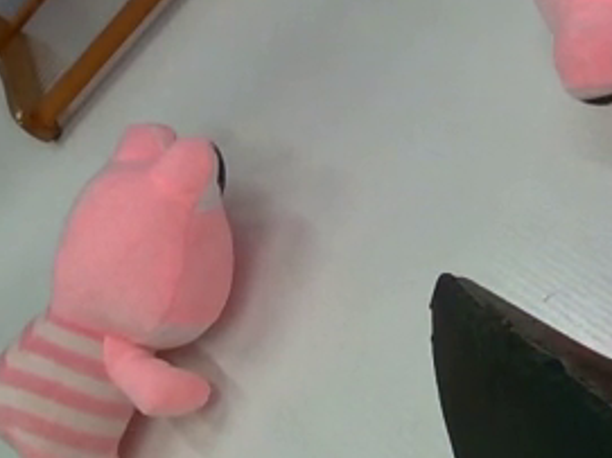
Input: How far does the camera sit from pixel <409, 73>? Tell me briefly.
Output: The depth is 46.1 centimeters.
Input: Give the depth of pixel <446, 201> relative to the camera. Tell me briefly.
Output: Roughly 41.1 centimeters.
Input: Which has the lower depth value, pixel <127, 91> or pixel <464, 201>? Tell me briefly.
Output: Pixel <464, 201> is nearer.
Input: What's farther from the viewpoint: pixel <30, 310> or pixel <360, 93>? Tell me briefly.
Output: Pixel <30, 310> is more distant.
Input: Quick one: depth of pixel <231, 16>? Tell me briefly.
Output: I'd say 59.4 centimeters.
